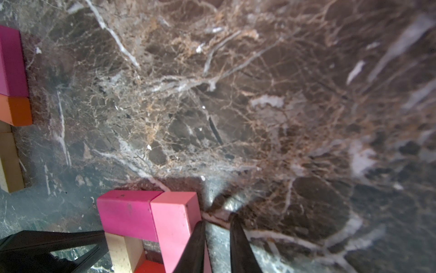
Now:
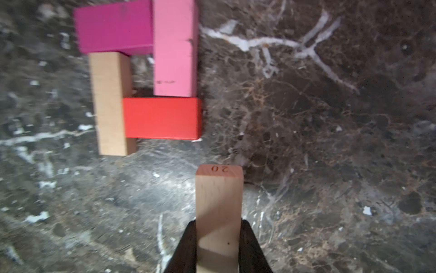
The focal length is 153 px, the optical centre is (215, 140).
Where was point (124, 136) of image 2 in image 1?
out of view
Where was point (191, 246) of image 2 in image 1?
on the gripper
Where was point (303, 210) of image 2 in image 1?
out of view
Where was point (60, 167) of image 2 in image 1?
out of view
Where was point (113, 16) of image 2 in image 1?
[116, 209]
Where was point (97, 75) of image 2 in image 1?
[112, 250]
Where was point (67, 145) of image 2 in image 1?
out of view
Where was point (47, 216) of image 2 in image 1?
out of view
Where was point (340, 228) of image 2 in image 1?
out of view
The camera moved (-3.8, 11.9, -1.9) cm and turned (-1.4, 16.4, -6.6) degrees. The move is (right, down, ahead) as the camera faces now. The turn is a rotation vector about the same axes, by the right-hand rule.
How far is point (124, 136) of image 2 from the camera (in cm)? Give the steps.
Match in image 1: out of view, so can't triangulate
Depth ≈ 12.4 cm
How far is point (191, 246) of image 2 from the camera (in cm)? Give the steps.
Match in image 1: it moves with the camera, so can't triangulate
Depth ≈ 7.2 cm
